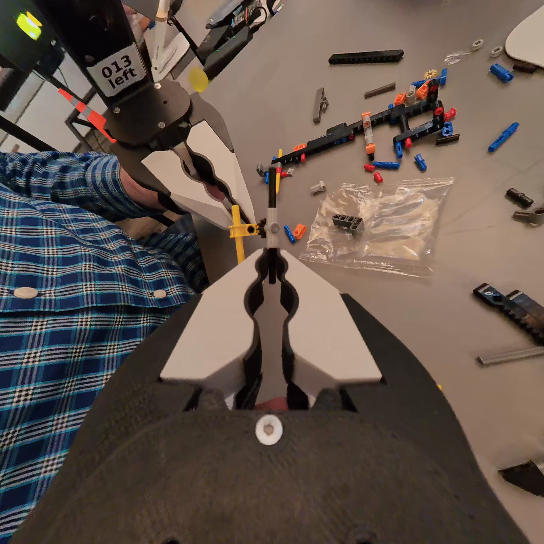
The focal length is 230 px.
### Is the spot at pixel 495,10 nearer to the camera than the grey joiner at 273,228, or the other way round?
Going with the grey joiner at 273,228.

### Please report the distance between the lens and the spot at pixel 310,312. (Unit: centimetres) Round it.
That's 9 centimetres.

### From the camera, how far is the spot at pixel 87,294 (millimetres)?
Depth: 176 millimetres.

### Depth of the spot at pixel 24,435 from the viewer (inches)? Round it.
5 inches.

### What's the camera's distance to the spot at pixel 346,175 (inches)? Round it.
It's roughly 9 inches from the lens.

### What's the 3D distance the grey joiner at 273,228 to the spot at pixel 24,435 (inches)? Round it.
The distance is about 7 inches.

